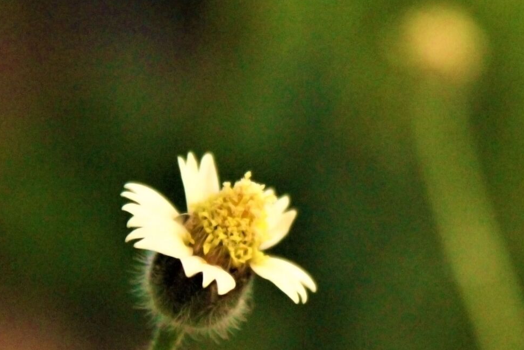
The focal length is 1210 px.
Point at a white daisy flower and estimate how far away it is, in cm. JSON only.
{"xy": [218, 229], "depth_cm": 8.1}
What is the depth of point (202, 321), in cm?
7.8
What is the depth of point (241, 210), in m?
0.082
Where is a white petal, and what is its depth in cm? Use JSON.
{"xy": [285, 277], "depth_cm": 8.0}
